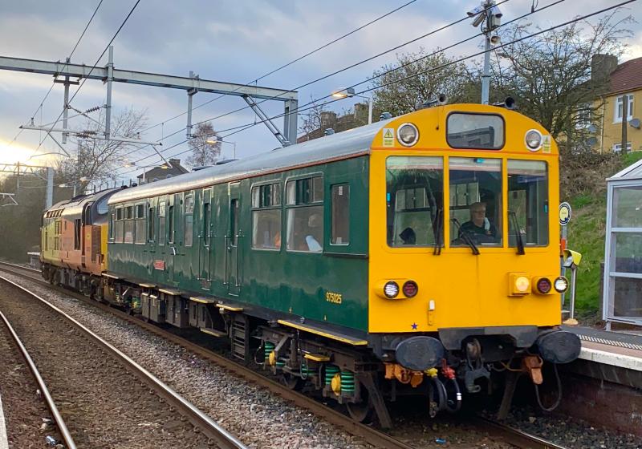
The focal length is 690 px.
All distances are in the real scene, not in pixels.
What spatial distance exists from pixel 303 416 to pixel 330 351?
997 mm

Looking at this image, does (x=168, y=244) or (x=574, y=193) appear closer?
(x=168, y=244)

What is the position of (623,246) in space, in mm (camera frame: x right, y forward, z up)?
(5274, 11984, -385)

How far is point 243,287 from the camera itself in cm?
999

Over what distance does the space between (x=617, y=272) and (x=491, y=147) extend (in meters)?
5.96

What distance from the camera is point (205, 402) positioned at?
8930mm

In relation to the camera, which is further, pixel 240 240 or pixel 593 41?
pixel 593 41

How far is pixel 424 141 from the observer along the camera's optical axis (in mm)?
7047

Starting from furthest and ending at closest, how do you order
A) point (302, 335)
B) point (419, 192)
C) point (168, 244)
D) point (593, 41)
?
1. point (593, 41)
2. point (168, 244)
3. point (302, 335)
4. point (419, 192)

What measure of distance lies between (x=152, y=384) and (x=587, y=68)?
18361 millimetres

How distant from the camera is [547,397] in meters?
8.36

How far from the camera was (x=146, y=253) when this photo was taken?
15.5m

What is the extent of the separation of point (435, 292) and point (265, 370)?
4891mm

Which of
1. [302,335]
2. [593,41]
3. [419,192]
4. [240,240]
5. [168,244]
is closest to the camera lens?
[419,192]

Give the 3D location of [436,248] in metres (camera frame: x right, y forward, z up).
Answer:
(1.16, 6.94, -0.25)

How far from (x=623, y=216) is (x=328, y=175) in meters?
6.90

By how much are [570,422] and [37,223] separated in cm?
6007

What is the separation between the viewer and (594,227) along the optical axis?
19000 mm

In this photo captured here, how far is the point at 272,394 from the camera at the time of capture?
920 cm

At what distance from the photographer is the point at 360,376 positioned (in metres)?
7.10

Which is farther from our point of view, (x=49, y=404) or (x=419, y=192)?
(x=49, y=404)

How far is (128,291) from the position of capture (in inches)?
703

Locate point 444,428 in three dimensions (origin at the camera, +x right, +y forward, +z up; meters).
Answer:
(1.38, 7.65, -2.28)
